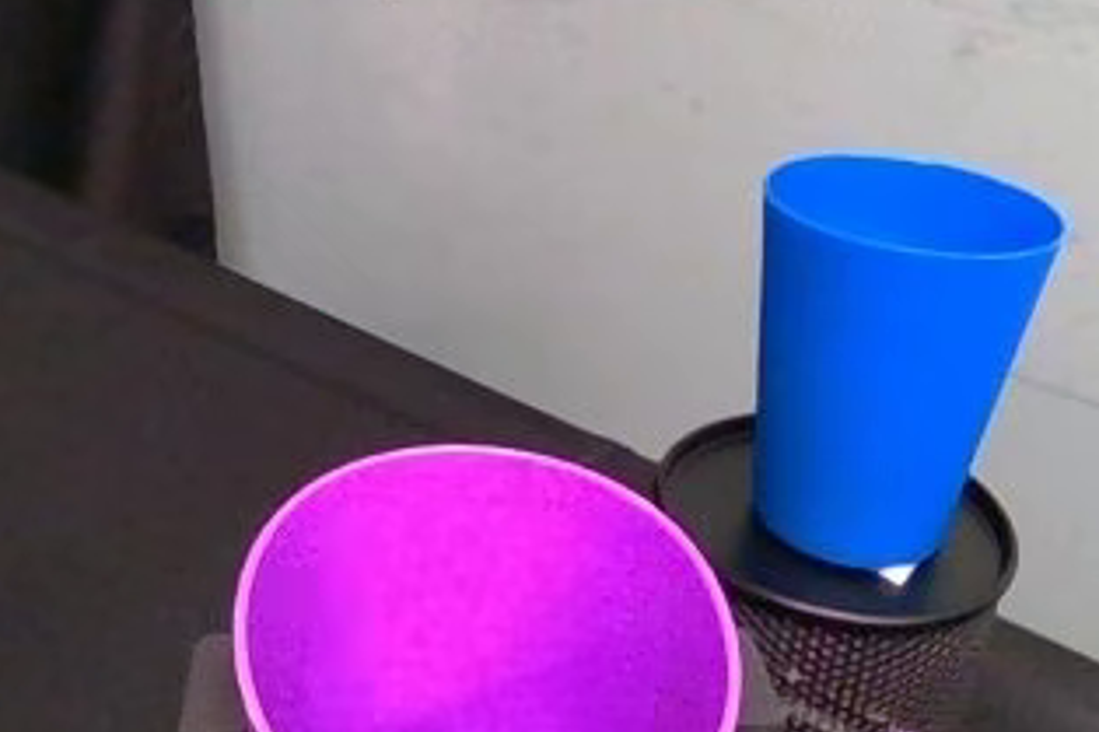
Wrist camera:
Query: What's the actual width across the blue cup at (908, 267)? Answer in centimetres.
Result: 5.1 cm.
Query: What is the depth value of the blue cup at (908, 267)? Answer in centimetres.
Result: 27.8 cm.
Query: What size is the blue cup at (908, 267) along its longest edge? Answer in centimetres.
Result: 9.8 cm.
